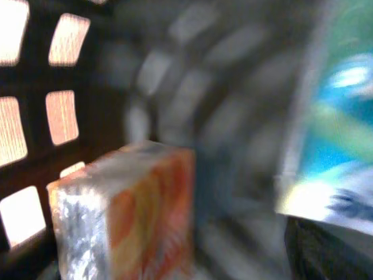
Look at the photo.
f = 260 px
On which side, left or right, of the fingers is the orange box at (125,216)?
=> left
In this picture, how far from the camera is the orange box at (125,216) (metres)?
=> 0.068 metres
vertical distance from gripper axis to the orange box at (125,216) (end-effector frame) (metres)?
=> 0.023 metres up
